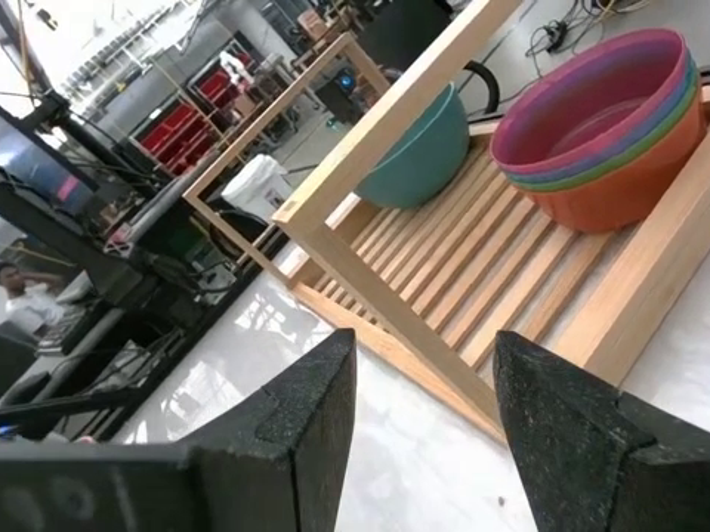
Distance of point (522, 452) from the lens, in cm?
Depth: 9.1 centimeters.
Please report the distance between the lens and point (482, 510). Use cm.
I'd say 22.0 centimeters.
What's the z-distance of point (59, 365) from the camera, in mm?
Around 1013 millimeters.
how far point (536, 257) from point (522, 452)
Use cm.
About 23.8 centimeters apart.
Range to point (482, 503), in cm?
22.3 centimeters or so.
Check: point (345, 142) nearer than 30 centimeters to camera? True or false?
true
